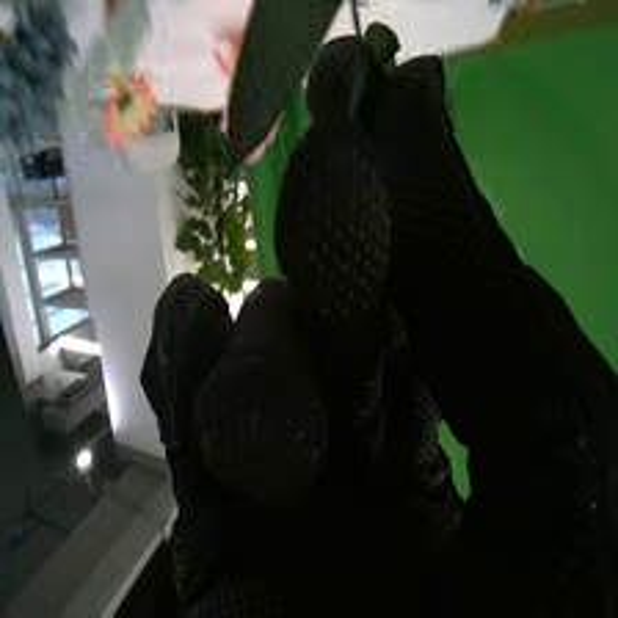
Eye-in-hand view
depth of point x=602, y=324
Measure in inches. 39 in.
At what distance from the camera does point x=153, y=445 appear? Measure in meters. 3.35 m.
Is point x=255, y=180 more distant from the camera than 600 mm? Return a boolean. True
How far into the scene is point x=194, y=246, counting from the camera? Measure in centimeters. 310 cm.
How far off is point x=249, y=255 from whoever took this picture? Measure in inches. 123 in.
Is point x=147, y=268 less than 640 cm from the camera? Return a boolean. True
